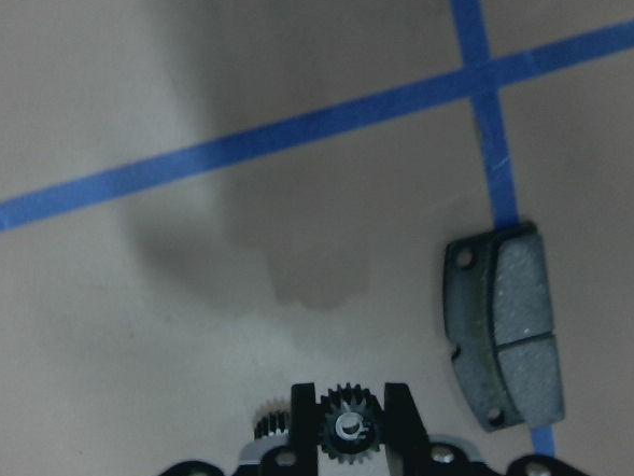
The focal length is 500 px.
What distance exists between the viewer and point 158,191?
0.177m

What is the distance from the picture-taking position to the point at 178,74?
0.539 feet

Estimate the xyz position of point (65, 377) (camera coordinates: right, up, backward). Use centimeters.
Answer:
(-9.9, -5.5, -19.7)

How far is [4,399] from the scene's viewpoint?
19.7 centimetres

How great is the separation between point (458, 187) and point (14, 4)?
6.25 inches

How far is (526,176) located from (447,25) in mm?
63

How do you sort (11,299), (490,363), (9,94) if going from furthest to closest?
(490,363), (11,299), (9,94)

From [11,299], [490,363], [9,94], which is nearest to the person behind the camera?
[9,94]

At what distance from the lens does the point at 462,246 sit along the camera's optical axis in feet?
0.638

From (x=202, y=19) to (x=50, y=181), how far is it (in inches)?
2.96

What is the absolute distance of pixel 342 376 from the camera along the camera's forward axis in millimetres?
213

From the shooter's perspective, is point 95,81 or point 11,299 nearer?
point 95,81

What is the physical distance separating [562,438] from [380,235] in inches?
5.39

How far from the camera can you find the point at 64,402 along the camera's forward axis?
20.1 centimetres

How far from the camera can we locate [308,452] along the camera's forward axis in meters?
0.115

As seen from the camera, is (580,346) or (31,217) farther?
(580,346)

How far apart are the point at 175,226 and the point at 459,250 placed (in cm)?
10.7

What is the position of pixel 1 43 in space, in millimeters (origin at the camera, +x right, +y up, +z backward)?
(-99, 61, -157)

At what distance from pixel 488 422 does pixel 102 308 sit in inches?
6.58

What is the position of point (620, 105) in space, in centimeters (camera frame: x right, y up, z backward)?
(11.1, 4.9, -18.4)

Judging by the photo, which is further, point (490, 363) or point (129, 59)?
point (490, 363)

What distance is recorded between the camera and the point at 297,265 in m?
0.192

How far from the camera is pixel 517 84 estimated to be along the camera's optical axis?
17.8 cm
